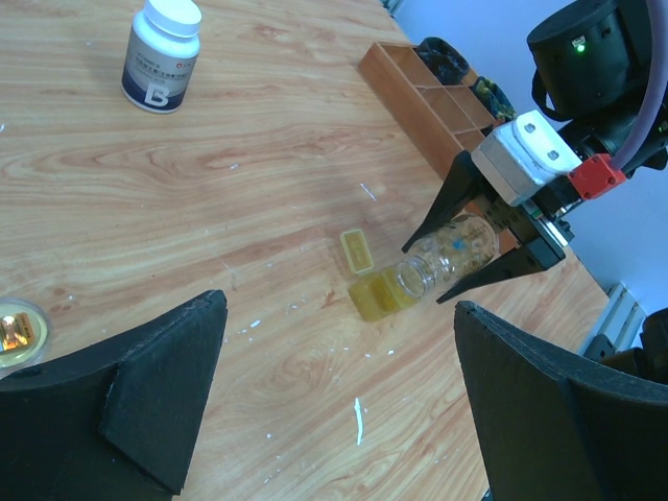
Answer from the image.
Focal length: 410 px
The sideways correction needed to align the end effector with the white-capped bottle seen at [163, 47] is 13.9 centimeters left.
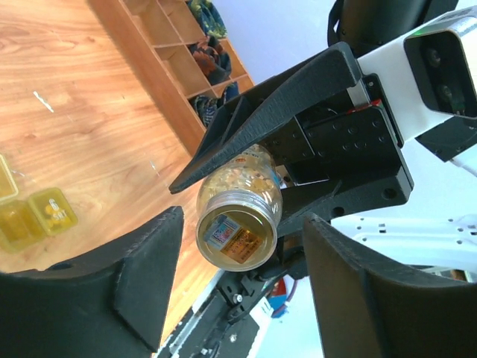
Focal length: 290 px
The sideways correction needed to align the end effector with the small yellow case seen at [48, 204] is 17.7 centimeters left.
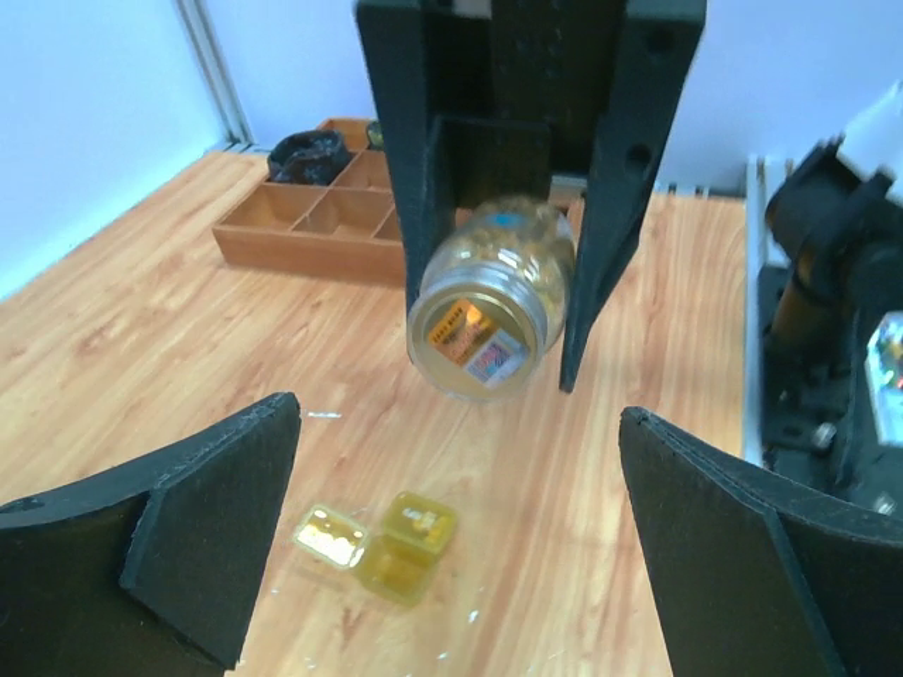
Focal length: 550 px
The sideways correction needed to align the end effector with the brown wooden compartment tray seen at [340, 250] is 11.7 centimeters left.
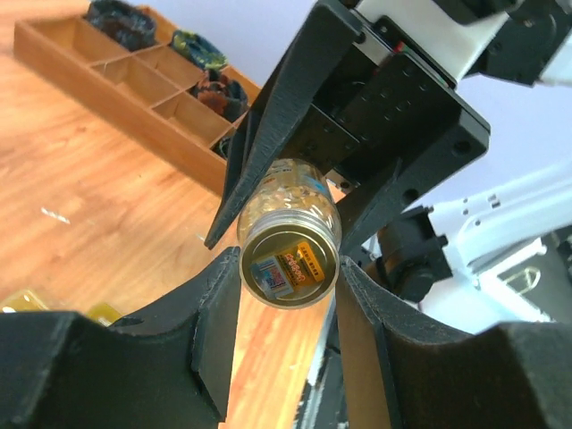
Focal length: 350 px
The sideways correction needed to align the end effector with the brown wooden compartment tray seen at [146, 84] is 21.3 centimeters left.
